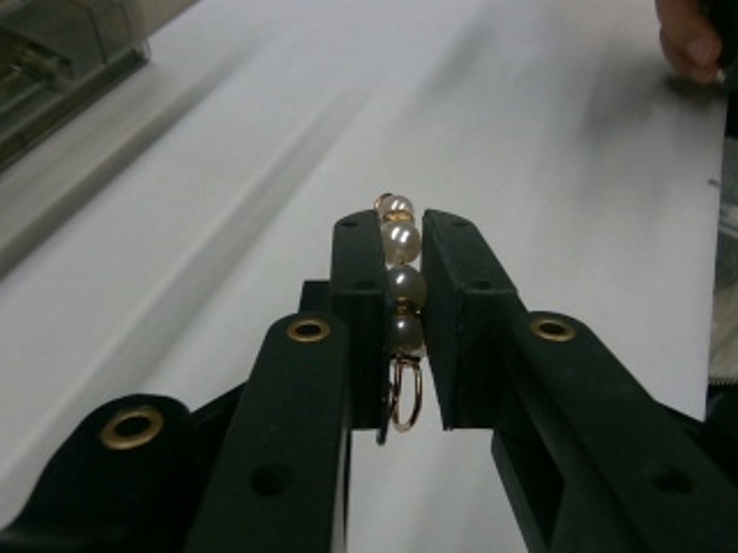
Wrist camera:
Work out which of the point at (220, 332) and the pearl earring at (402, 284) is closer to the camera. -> The pearl earring at (402, 284)
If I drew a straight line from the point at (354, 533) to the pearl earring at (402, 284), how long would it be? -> 9 centimeters
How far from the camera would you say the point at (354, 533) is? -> 15 centimeters
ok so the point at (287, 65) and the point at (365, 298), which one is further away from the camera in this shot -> The point at (287, 65)
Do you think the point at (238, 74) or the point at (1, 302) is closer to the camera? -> The point at (1, 302)
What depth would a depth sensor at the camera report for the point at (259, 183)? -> 23 centimeters
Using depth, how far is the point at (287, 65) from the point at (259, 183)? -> 9 centimeters
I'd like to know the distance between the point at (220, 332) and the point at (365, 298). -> 12 centimeters
